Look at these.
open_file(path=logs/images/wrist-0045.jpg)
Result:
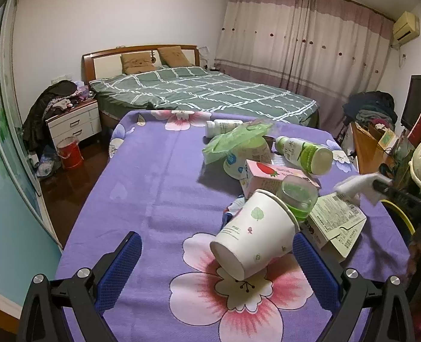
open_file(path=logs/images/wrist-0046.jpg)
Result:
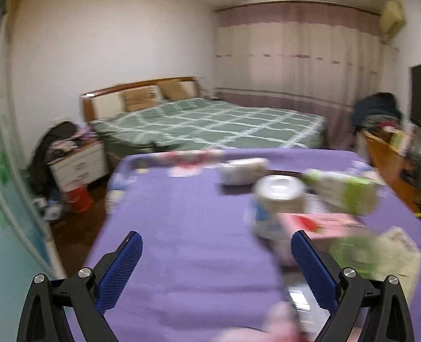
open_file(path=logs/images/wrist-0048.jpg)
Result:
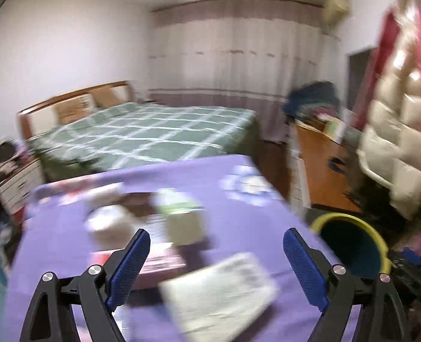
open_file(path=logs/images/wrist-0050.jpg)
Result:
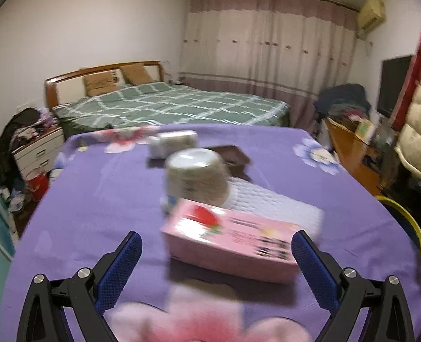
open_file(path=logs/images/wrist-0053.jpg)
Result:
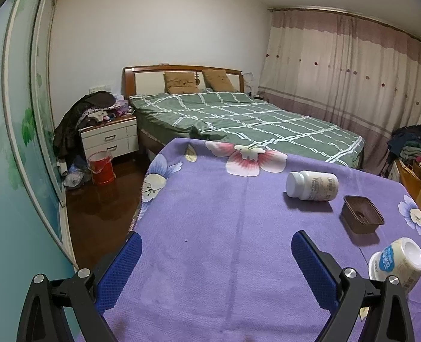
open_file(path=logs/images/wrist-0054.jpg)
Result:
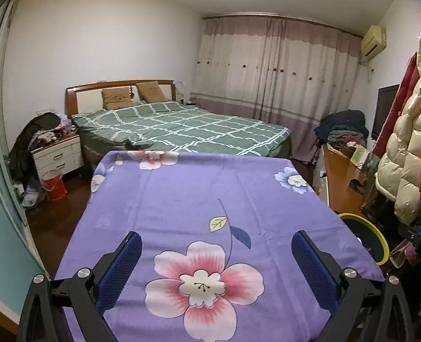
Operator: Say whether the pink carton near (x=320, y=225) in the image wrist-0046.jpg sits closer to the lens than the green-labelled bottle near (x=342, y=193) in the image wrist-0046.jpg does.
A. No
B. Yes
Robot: B
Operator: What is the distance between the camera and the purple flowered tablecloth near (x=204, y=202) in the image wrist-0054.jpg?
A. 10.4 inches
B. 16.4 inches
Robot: B
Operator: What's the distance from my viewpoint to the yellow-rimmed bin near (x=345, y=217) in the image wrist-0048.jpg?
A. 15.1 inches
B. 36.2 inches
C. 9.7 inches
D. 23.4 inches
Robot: A
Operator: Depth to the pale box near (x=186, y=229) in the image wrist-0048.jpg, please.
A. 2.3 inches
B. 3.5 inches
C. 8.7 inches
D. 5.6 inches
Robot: C
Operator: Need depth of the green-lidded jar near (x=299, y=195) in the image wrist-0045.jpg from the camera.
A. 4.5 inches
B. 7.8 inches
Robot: B
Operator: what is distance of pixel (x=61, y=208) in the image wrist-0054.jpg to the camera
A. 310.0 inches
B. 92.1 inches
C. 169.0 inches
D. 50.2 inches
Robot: D
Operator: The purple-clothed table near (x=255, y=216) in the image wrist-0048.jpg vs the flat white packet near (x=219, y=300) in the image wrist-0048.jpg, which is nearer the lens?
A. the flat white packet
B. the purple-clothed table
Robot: A
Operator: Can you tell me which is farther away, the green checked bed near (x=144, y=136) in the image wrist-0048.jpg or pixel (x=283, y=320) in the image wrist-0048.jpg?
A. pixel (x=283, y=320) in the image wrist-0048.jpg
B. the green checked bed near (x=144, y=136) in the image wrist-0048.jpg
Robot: B
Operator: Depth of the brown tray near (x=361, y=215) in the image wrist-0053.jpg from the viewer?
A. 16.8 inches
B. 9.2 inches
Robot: B
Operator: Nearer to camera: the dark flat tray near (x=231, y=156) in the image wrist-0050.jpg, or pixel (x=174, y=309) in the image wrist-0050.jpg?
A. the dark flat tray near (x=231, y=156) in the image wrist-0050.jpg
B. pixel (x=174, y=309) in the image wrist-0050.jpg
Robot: B
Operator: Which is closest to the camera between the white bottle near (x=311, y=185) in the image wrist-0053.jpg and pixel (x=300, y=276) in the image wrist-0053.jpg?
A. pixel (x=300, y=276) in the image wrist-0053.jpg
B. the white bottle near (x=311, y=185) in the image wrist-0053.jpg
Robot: A
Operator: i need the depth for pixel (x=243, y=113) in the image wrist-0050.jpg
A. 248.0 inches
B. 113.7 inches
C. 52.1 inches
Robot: C
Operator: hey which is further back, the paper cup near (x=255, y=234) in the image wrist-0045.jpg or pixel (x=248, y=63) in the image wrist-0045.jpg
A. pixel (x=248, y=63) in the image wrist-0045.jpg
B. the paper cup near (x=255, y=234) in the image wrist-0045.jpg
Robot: A
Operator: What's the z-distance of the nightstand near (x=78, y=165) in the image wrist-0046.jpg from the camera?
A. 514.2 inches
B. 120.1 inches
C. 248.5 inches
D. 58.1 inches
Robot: D
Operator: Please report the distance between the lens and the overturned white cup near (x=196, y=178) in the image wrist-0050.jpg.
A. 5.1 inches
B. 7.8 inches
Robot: B
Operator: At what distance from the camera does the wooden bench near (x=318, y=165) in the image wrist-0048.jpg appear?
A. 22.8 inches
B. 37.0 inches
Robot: B
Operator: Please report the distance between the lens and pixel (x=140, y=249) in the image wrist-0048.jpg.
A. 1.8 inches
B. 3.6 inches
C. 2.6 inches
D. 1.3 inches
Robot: B
